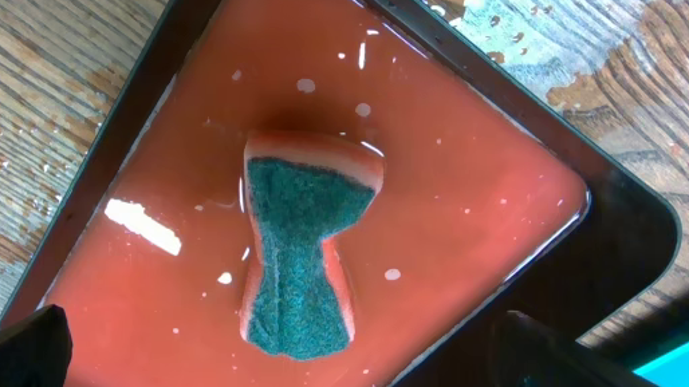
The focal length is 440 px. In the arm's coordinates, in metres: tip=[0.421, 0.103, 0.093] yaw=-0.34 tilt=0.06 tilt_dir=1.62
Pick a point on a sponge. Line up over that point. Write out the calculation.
Sponge: pixel (314, 176)
Going straight down, the gripper lands at: (283, 197)
Offset right in the image: about 0.011 m
Offset up in the image: about 0.009 m
Image right, in the arm's axes = (cos(yaw), sin(yaw)) = (cos(-0.34), sin(-0.34)) = (0.943, -0.333)
Image up, in the arm's axes = (-sin(yaw), cos(yaw)) = (0.333, 0.943)
Move = offset right * image right + offset up * image up = 0.011 * (0.943, -0.333) + 0.009 * (0.333, 0.943) = (0.013, 0.005) m
New position = tip + move = (0.421, 0.103) + (0.013, 0.005) = (0.434, 0.108) m
Distance to move = sqrt(0.013^2 + 0.005^2) = 0.014 m
Lined up before moving (within 0.02 m)? 0.014 < 0.02, so yes
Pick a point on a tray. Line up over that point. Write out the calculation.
Tray: pixel (606, 261)
Going straight down, the gripper lands at: (283, 197)
Offset right in the image: about 0.125 m
Offset up in the image: about -0.027 m
Image right, in the arm's axes = (cos(yaw), sin(yaw)) = (cos(-0.34), sin(-0.34)) = (0.943, -0.333)
Image up, in the arm's axes = (-sin(yaw), cos(yaw)) = (0.333, 0.943)
Move = offset right * image right + offset up * image up = 0.125 * (0.943, -0.333) + (-0.027) * (0.333, 0.943) = (0.109, -0.067) m
New position = tip + move = (0.421, 0.103) + (0.109, -0.067) = (0.530, 0.036) m
Distance to move = sqrt(0.109^2 + (-0.067)^2) = 0.128 m
Lined up before moving (within 0.02 m)? 0.128 >= 0.02, so no
